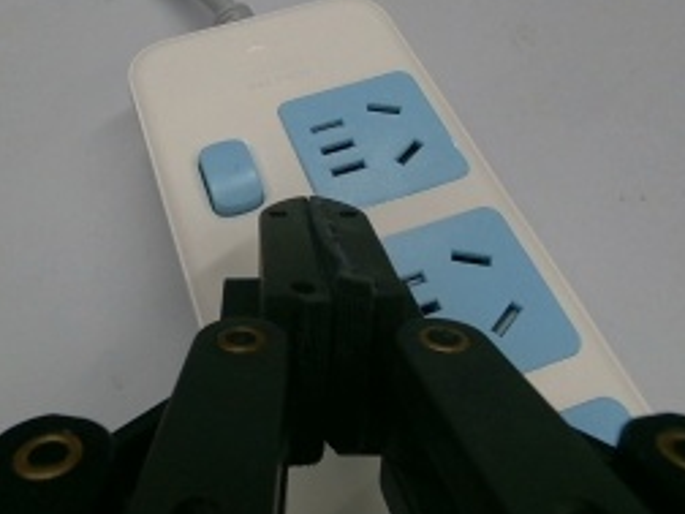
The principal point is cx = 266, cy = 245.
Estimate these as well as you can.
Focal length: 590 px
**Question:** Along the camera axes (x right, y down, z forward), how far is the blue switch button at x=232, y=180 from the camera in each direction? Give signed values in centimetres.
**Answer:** (-0.7, -1.4, 12.8)

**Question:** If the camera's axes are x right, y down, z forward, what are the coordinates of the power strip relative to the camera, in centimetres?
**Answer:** (0.6, -3.3, 14.0)

